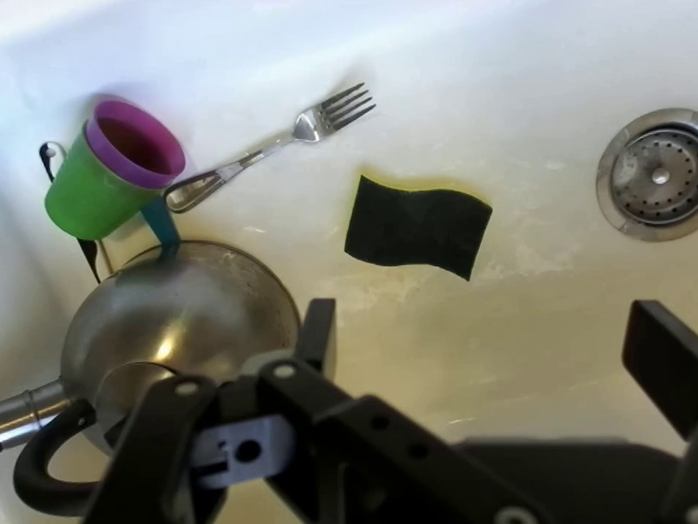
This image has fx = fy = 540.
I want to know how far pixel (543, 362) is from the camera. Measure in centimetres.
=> about 49.9 cm
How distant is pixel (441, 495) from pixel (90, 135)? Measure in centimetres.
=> about 41.9 cm
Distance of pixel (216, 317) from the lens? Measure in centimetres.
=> about 42.1 cm
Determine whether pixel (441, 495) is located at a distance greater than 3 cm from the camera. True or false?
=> true
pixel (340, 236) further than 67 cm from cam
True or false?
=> false
